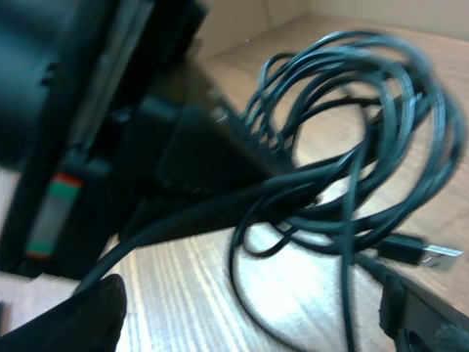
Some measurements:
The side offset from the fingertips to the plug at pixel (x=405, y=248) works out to 2.1 inches right.
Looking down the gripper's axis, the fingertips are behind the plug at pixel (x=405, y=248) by 0.9 inches.
